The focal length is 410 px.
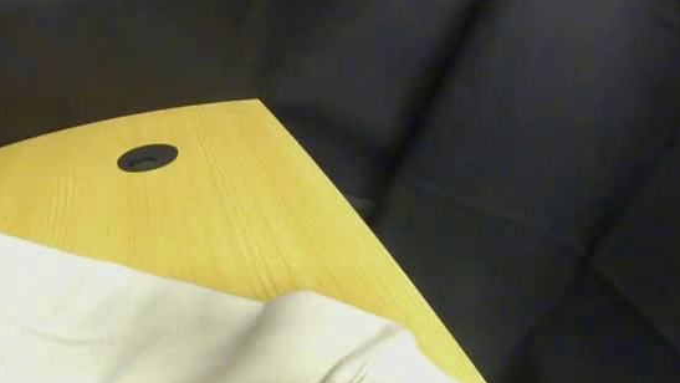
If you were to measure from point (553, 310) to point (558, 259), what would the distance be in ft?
0.25

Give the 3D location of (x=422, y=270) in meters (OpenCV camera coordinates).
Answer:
(0.112, 0.118, 0.521)

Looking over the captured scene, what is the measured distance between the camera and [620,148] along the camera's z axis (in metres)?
0.37

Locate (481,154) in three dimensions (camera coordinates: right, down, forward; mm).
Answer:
(163, -56, 450)

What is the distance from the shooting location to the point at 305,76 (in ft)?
1.56

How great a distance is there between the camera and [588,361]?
1.227 ft

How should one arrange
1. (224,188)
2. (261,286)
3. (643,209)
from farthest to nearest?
(643,209) > (224,188) > (261,286)

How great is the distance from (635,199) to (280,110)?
1.444ft

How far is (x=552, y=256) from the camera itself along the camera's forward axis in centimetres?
43.0

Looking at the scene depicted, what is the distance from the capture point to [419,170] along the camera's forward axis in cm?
50.1

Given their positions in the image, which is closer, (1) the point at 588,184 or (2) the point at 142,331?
(2) the point at 142,331

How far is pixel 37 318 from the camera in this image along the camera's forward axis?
0.17 m

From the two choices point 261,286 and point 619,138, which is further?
point 619,138

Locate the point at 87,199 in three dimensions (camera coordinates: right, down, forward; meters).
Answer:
(-0.208, -0.006, 0.288)

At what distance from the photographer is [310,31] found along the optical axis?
0.44m

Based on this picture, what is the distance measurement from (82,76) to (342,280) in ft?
1.24

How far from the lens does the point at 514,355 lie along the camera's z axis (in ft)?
1.51

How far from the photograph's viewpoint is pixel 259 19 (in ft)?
1.35

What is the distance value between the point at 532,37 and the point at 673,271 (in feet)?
1.08

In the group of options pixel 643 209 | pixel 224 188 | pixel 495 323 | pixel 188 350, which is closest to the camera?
pixel 188 350

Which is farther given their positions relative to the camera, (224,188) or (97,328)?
(224,188)

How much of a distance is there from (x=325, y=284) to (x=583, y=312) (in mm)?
368

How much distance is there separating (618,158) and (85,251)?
1.692 feet
